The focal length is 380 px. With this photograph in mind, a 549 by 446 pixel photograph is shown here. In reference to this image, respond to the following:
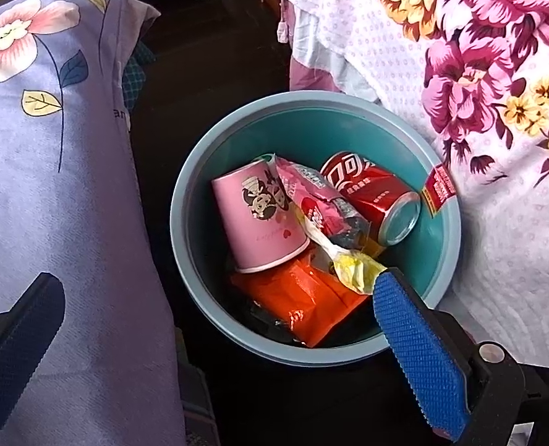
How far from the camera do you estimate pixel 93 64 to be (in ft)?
1.052

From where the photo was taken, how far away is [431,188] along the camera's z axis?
319 millimetres

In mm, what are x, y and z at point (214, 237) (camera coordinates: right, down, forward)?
(-54, 14, 343)

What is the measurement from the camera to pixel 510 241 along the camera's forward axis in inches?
10.52

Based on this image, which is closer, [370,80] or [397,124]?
[397,124]

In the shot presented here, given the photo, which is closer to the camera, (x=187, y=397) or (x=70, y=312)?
(x=70, y=312)

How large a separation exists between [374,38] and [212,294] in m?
0.315

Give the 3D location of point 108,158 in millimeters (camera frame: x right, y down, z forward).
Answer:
(-131, -50, 278)

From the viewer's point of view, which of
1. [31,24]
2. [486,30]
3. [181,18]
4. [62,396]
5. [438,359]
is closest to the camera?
[438,359]

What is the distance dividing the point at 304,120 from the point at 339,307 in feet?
0.579

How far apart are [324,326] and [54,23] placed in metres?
0.395

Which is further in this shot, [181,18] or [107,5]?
[181,18]

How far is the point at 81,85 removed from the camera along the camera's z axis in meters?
0.288

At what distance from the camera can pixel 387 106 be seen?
0.404 meters

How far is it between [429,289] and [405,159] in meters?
0.126

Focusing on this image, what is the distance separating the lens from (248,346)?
253 millimetres

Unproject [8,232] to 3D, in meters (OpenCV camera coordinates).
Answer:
(-0.189, 0.013, 0.225)

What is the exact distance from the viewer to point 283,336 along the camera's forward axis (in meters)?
0.309

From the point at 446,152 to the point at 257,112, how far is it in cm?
17.6

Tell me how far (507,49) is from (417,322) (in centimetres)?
24.9

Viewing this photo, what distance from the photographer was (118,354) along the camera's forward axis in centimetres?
20.7

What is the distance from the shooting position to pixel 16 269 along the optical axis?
0.215m

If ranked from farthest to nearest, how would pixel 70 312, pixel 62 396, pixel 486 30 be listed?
pixel 486 30, pixel 70 312, pixel 62 396
